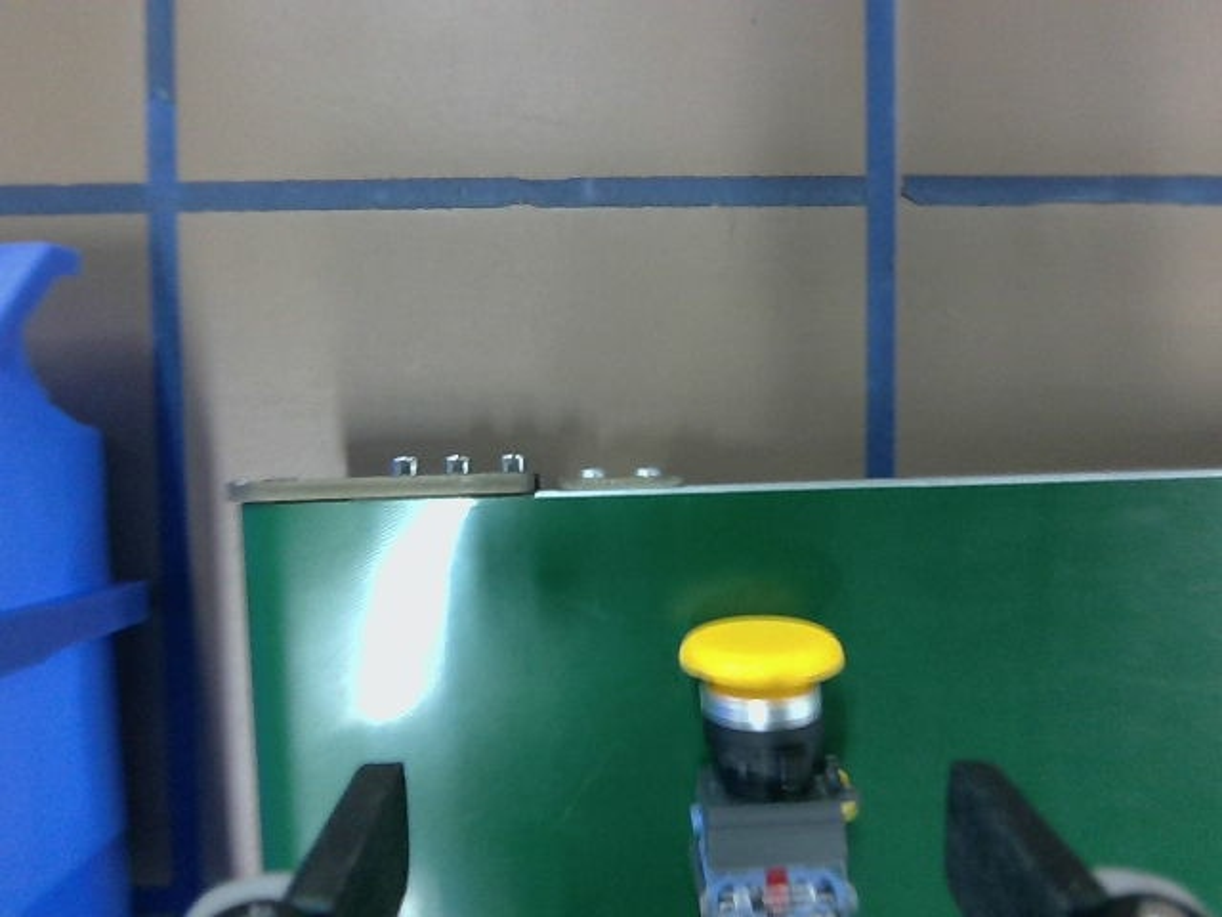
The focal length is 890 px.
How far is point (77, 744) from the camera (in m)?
0.272
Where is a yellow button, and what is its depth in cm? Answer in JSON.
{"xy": [757, 654], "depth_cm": 22.4}
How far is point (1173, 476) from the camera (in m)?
0.235
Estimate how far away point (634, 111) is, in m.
0.300
